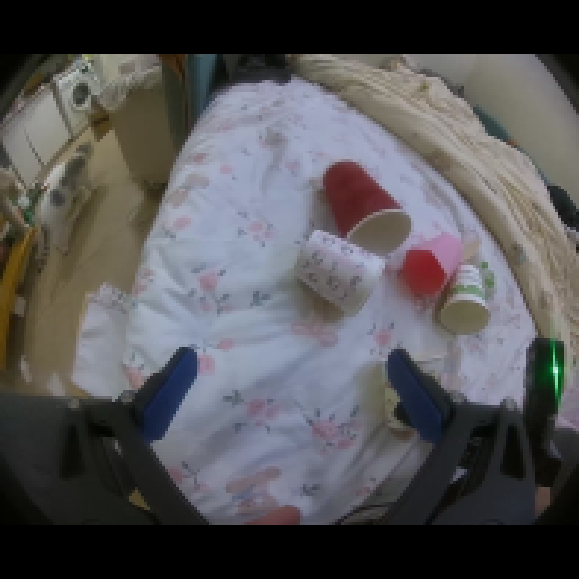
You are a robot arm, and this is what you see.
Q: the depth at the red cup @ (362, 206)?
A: about 211 mm
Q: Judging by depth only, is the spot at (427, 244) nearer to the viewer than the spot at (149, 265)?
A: no
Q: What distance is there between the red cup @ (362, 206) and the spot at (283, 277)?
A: about 111 mm
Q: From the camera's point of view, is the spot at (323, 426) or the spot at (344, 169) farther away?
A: the spot at (344, 169)
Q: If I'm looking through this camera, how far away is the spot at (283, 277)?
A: about 233 mm
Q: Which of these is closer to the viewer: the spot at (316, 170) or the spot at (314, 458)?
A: the spot at (314, 458)
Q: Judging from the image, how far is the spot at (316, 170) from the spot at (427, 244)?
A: about 202 mm
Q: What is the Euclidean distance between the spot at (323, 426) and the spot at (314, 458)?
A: about 34 mm
